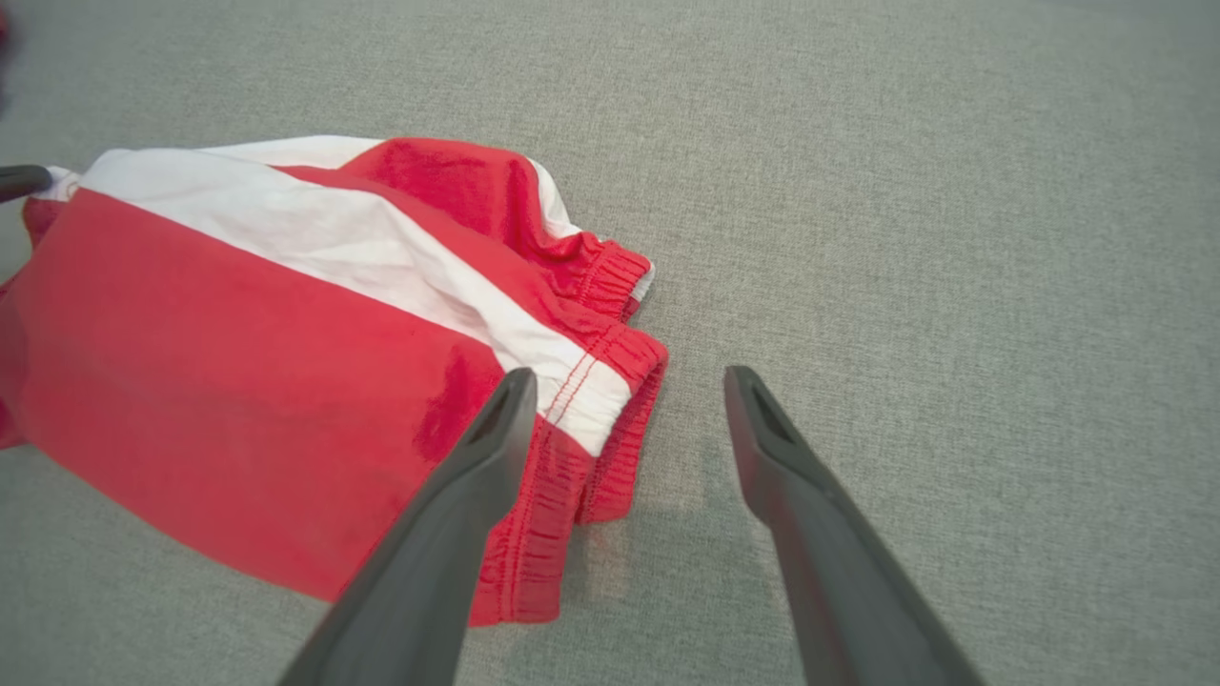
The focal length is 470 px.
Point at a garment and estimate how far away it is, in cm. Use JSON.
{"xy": [238, 362], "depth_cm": 15.4}
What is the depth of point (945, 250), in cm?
19.8
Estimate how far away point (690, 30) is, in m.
0.250
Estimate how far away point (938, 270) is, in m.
0.195
